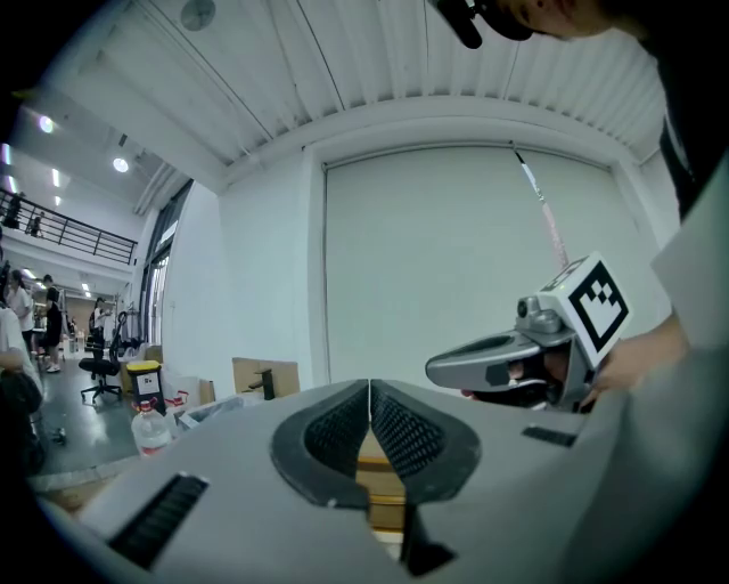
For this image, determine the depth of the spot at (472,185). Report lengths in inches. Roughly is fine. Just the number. 40
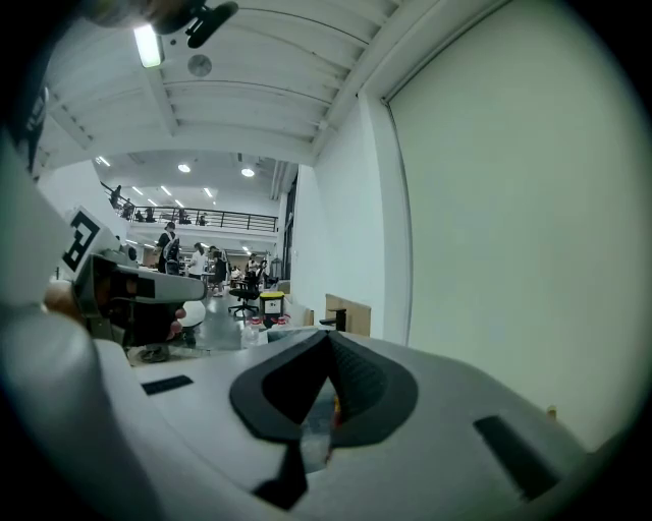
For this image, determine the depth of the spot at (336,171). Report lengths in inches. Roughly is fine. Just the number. 53
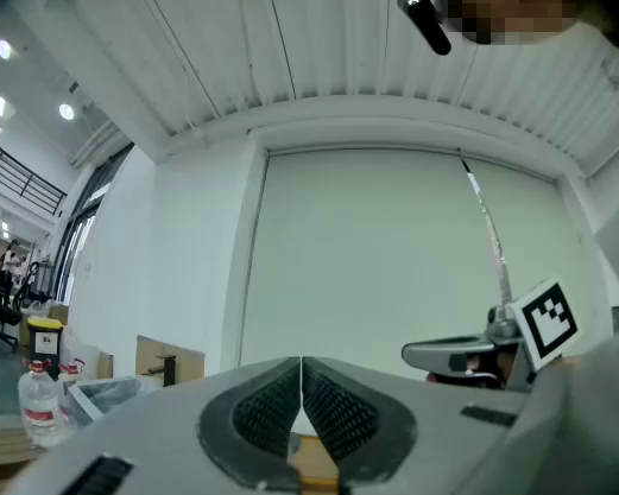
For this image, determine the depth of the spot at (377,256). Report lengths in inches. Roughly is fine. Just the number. 40
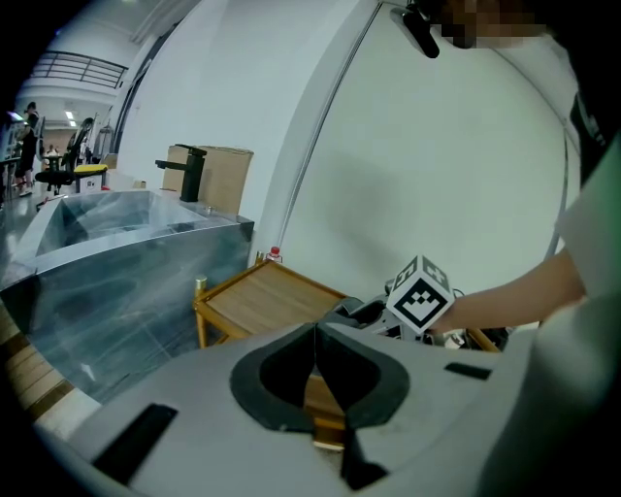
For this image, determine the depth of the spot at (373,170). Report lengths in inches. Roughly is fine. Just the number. 19
